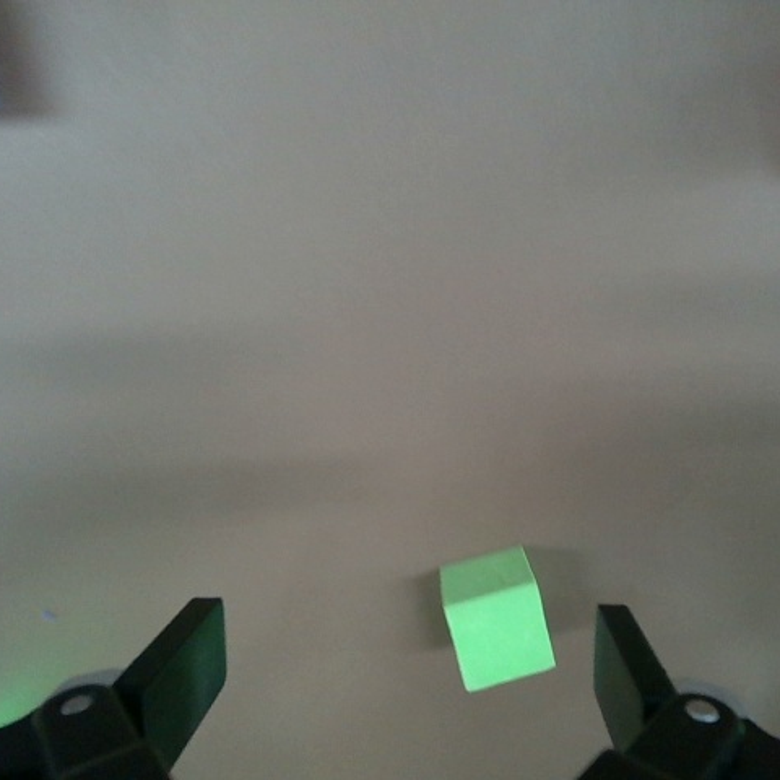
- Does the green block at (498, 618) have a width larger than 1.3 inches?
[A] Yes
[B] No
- [A] Yes
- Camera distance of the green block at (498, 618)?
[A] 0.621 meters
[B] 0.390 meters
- [B] 0.390 meters
